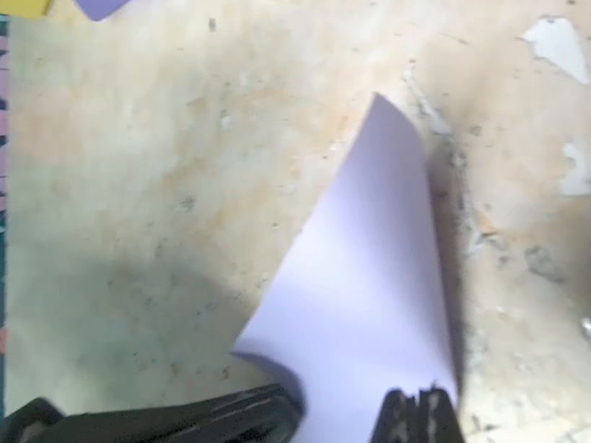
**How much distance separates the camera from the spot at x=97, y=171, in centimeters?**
38.7 cm

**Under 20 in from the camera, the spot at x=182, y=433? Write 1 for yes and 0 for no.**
1

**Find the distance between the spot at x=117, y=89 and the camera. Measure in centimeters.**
34.9 cm

